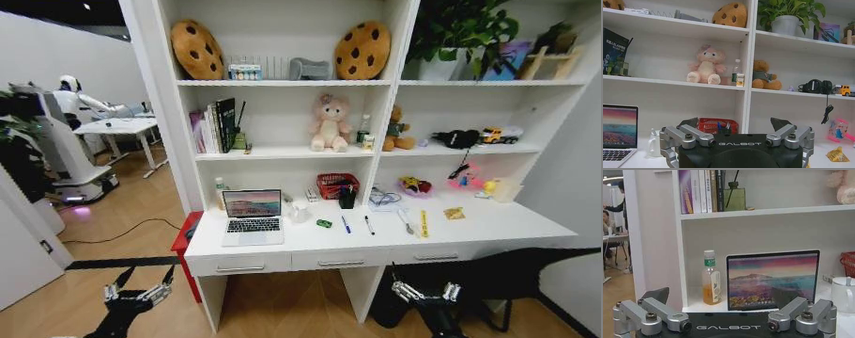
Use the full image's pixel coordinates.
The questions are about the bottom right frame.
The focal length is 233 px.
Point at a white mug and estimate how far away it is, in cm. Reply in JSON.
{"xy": [845, 294], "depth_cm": 73.5}
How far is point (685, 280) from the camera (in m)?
0.87
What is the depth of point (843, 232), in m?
1.10
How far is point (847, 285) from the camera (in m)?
0.73
